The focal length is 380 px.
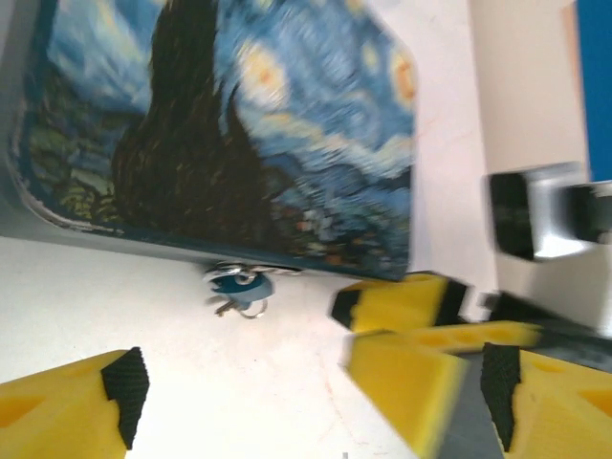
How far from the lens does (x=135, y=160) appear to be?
0.301ft

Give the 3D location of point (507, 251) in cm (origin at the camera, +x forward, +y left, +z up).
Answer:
(18.0, -9.6, -1.2)

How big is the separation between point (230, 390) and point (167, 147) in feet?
0.477

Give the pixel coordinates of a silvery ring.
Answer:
[258, 314]

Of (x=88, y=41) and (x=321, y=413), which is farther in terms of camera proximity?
(x=321, y=413)

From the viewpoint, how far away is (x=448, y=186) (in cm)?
45.5

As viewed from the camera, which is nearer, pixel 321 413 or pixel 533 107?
pixel 321 413

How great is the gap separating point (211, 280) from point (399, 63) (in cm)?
15.2

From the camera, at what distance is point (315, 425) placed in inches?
9.67

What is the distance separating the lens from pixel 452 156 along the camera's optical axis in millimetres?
473

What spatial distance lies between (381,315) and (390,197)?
0.211ft

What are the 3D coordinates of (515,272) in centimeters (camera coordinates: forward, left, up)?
(60.5, -33.9, -7.2)

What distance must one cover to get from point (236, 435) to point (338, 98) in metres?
0.177

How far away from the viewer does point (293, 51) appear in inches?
5.46

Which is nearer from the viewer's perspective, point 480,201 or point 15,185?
point 15,185

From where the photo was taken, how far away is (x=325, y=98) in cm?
15.2

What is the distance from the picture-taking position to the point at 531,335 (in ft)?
0.423

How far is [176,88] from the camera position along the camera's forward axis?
0.333 feet
